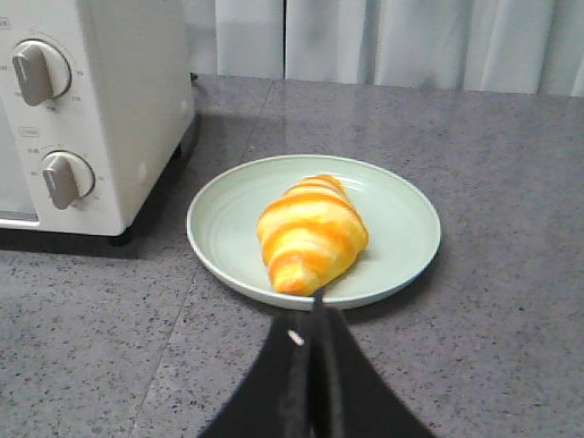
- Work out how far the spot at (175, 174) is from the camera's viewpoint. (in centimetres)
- 53.5 cm.
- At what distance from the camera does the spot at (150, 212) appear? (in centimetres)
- 48.2 cm.
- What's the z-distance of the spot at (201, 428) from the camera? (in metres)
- 0.313 m.
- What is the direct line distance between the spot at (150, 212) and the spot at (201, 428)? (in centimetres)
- 21.9 cm.
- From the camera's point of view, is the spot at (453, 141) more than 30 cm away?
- Yep.
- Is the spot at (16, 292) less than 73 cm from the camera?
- Yep.
